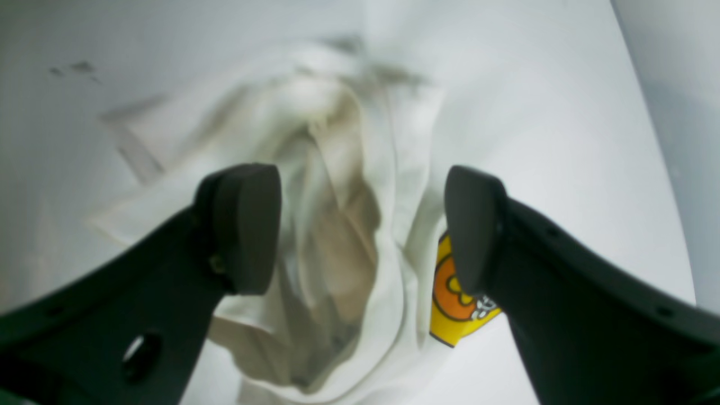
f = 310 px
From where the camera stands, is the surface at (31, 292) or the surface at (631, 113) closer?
The nearer one is the surface at (31, 292).
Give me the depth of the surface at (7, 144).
Estimated at 0.185 meters.
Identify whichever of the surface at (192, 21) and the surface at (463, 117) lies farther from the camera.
The more distant is the surface at (463, 117).
